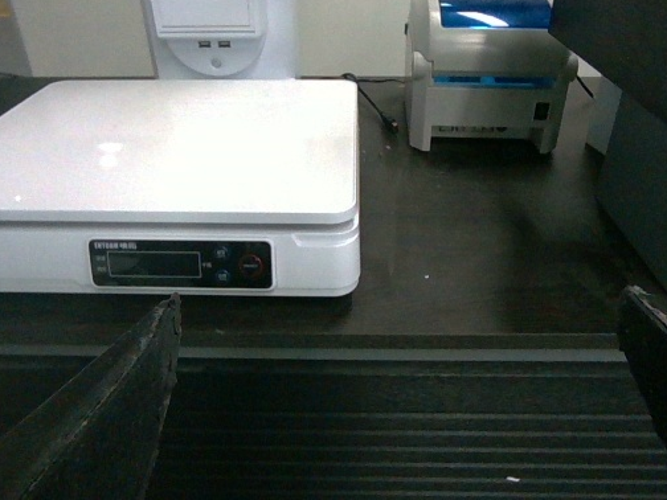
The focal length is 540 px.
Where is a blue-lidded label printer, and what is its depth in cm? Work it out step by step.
Position in the image: (490, 76)
Edges: (407, 67), (576, 70)
Size in pixels = √((576 - 407)² + (70 - 67)²) = 169 px
Actual size ≈ 18.9 cm
Depth = focal length · actual size / size in pixels = 540 · 18.9 / 169 = 60.4 cm
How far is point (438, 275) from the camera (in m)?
0.45
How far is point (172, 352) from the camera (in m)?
0.10
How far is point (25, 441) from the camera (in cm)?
6.8
